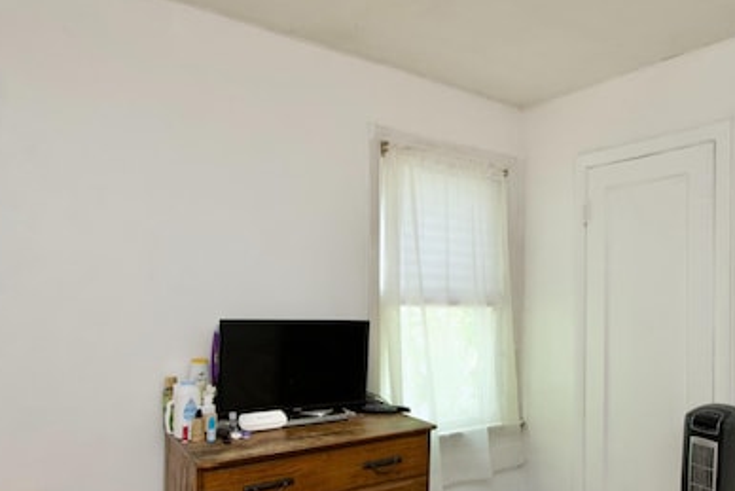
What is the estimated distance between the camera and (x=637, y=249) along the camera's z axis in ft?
7.73

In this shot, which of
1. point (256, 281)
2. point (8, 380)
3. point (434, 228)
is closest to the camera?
point (8, 380)

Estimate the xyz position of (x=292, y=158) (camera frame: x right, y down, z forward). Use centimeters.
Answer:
(-30, -36, 232)

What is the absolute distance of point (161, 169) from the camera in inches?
81.2

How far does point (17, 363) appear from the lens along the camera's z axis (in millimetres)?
1810

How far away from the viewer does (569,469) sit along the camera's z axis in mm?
2582

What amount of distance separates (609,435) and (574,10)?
1884 millimetres

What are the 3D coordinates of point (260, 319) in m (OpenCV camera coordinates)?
(-0.41, 0.30, 2.15)

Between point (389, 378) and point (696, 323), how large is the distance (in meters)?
1.35

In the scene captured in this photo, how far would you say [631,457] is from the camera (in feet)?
7.59

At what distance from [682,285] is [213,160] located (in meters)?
2.01

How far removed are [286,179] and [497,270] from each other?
1.21 meters

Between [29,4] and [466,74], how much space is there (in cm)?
172

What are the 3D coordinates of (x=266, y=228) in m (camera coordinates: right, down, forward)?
(-0.40, -0.06, 2.25)

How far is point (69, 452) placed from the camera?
185 cm

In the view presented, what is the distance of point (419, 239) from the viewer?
2.57 m

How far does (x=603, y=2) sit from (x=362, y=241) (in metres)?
1.34

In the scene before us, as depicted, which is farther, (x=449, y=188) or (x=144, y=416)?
(x=449, y=188)

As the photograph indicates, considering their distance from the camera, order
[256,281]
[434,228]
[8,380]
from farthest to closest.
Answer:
[434,228] → [256,281] → [8,380]

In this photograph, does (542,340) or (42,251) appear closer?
(42,251)

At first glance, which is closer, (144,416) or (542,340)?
(144,416)

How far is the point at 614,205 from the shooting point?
8.13 ft

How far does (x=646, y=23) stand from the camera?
201 cm
